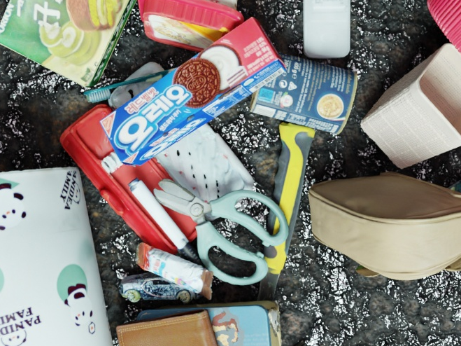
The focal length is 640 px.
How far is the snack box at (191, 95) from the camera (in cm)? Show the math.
Edge pixels: (102, 164), (276, 50)
Physical span ≈ 22.8 cm
Span in pixels = √((276 - 102)² + (164 - 50)²) = 208 px
Depth = focal length × physical span / span in pixels = 640 × 22.8 / 208 = 70.2 cm
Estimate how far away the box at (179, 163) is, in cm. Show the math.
Edge pixels: (69, 127), (189, 254)
Physical span ≈ 21.4 cm
Span in pixels = √((189 - 69)² + (254 - 127)²) = 175 px
Depth = focal length × physical span / span in pixels = 640 × 21.4 / 175 = 78.3 cm
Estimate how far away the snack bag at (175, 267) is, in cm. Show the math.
Edge pixels: (137, 252), (211, 285)
Physical span ≈ 9.6 cm
Span in pixels = √((211 - 137)² + (285 - 252)²) = 81 px
Depth = focal length × physical span / span in pixels = 640 × 9.6 / 81 = 75.9 cm
